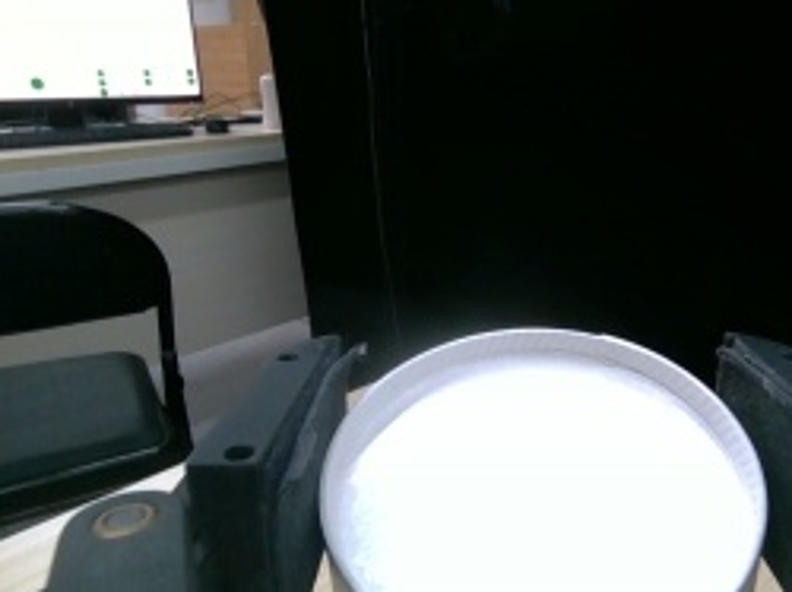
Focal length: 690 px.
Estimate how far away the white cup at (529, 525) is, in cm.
7.9
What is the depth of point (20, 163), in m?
1.261
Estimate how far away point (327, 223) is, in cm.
142.1
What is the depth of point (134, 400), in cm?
104.6
